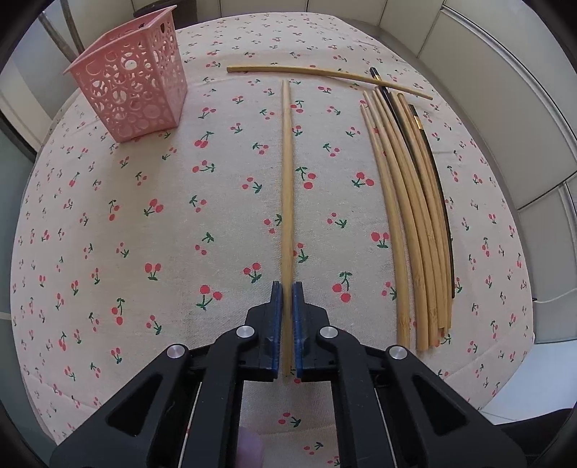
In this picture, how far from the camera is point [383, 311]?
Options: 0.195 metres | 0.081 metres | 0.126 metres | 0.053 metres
0.126 metres
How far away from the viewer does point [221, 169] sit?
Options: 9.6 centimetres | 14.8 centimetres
14.8 centimetres
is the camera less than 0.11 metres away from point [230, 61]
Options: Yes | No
No
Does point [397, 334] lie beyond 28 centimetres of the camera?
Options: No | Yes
No
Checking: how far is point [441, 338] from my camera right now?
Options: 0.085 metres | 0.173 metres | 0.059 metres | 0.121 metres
0.121 metres
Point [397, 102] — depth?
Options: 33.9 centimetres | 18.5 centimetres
18.5 centimetres
